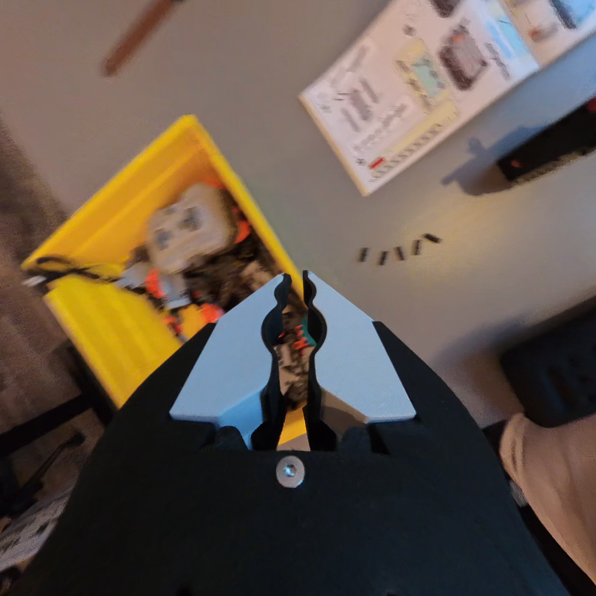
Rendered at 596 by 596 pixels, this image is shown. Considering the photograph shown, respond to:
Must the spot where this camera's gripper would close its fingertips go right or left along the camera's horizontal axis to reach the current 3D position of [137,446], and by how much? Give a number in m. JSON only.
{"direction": "left", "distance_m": 0.037}

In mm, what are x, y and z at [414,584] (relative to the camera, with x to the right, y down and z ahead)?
(18, 43, 38)

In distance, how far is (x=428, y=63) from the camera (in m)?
0.233

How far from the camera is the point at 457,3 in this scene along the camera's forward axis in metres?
0.217

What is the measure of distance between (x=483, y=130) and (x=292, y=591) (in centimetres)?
34.4

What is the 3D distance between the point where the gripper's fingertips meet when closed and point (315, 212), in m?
0.155

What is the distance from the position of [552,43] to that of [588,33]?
2.7cm

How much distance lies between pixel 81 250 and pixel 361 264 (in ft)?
0.961

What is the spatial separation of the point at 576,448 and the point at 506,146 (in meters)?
0.351

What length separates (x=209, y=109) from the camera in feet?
0.936

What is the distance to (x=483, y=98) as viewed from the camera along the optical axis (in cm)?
22.6

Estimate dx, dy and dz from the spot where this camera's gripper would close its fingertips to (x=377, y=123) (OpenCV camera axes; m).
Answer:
(0.082, -0.164, 0.103)

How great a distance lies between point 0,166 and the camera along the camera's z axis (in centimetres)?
118.6

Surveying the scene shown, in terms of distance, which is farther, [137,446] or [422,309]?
[422,309]

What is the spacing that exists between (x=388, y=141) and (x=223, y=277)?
9.06 inches

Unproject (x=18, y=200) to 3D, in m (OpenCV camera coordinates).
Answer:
(-1.342, -0.468, 1.199)

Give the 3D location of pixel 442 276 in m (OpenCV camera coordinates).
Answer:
(0.156, -0.024, 0.270)

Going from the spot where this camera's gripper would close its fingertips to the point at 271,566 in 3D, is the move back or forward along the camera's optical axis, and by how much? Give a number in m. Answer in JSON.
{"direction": "back", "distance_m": 0.114}

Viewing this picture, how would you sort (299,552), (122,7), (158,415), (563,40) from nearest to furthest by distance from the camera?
(299,552), (158,415), (563,40), (122,7)

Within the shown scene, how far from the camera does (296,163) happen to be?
0.278 meters

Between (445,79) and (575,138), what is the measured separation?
0.405ft

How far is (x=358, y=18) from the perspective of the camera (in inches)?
9.74

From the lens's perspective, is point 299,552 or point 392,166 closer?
point 299,552

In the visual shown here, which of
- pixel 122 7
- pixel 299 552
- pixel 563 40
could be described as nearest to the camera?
pixel 299 552

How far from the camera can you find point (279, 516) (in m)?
0.044

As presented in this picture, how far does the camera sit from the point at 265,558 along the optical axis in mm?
40

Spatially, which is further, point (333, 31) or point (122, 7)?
point (122, 7)
